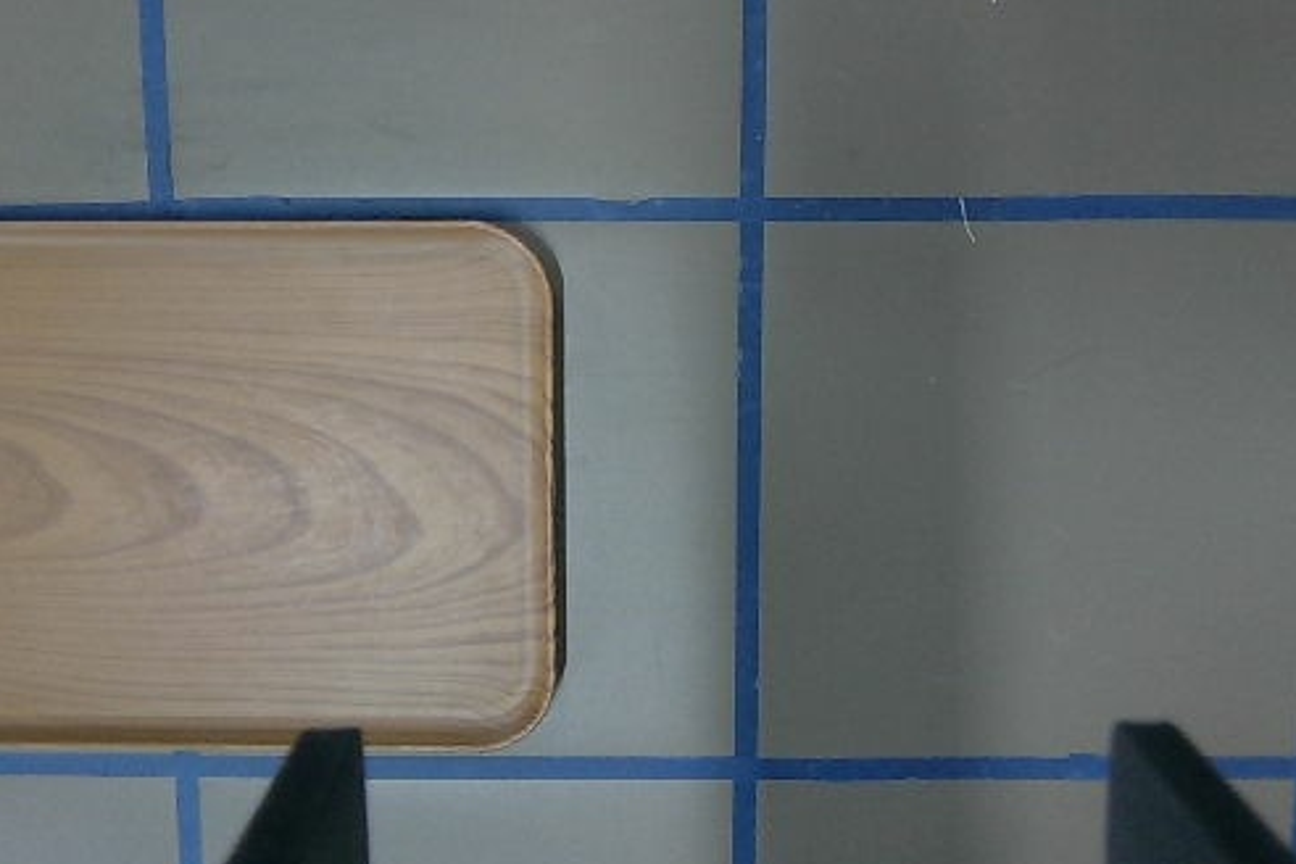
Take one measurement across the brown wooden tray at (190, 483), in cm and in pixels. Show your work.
Actual size ≈ 22.2 cm
Opposite edges: (180, 225), (180, 741)
Apparent size = 741 - 225 = 516 px
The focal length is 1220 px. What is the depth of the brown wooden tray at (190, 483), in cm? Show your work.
Distance from the camera = focal length * actual size / apparent size = 1220 * 22.2 / 516 = 52.5 cm
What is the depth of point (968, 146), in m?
0.495
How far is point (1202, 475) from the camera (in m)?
0.509
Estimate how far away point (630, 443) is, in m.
0.510
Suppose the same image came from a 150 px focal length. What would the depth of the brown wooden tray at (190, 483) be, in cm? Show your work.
Distance from the camera = focal length * actual size / apparent size = 150 * 22.2 / 516 = 6.5 cm
